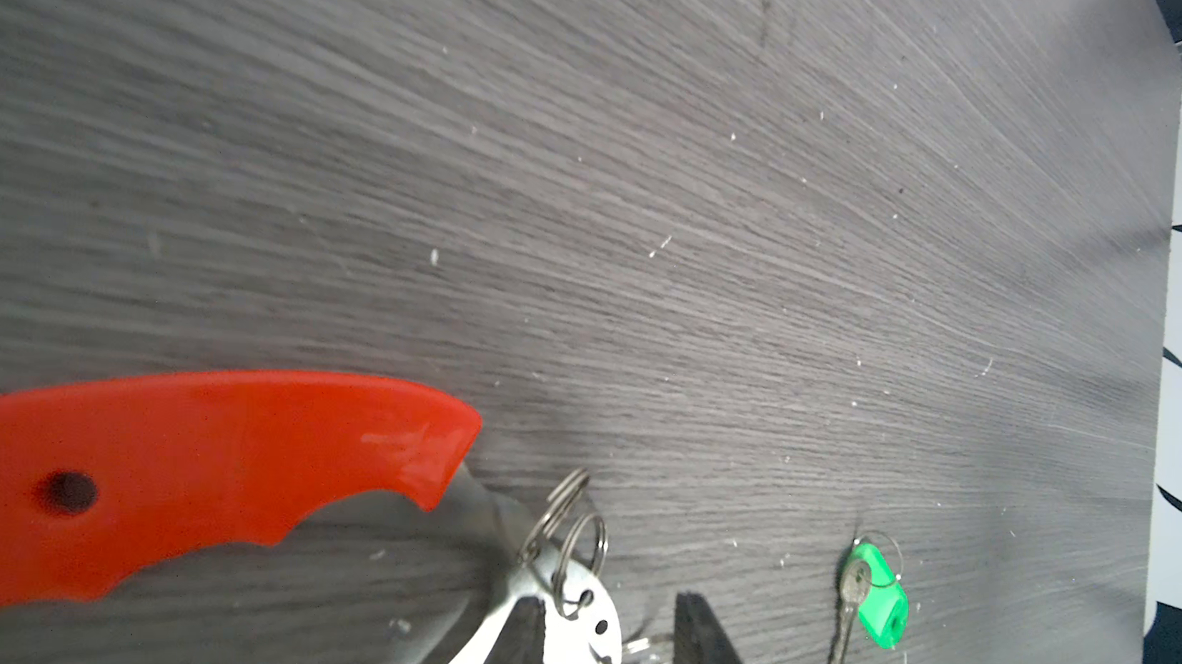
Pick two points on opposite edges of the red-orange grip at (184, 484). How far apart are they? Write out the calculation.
True size ≈ 2.6 cm
Opposite edges: (164, 376), (196, 549)
Apparent size = √((196 − 164)² + (549 − 376)²) = 176 px
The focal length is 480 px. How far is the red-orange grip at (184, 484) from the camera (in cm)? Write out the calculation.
Distance = focal length × true size ÷ apparent size = 480 × 2.6 ÷ 176 = 7.1 cm
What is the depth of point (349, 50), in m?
0.091
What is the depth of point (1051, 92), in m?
0.271
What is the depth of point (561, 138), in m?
0.114
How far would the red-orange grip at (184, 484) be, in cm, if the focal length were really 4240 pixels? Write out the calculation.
Distance = focal length × true size ÷ apparent size = 4240 × 2.6 ÷ 176 = 62.6 cm
